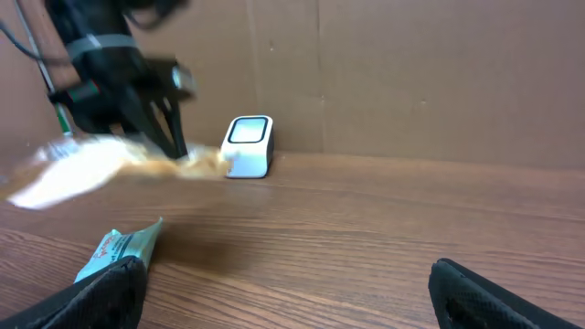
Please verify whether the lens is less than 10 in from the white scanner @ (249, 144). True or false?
false
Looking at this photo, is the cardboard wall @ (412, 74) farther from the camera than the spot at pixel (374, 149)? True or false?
false
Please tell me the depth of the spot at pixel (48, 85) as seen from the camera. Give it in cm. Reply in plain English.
Measured from the camera, the spot at pixel (48, 85) is 93.8 cm away.
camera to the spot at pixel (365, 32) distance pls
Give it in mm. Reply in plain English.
Relative to the camera, the spot at pixel (365, 32) sits at a depth of 536 mm.
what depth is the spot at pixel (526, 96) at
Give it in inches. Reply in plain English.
Measured from the camera, the spot at pixel (526, 96) is 19.5 in away.
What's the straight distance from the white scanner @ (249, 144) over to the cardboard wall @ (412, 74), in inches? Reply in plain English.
The distance from the white scanner @ (249, 144) to the cardboard wall @ (412, 74) is 12.9 in.
